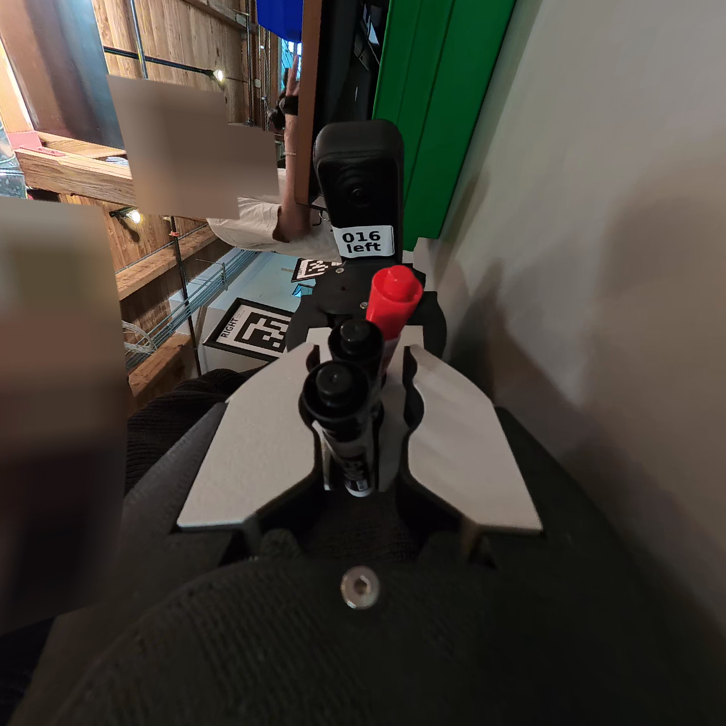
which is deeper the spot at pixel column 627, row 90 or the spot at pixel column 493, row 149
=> the spot at pixel column 493, row 149
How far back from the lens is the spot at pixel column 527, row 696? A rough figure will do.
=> ~4cm
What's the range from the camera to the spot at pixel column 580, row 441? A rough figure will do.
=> ~10cm
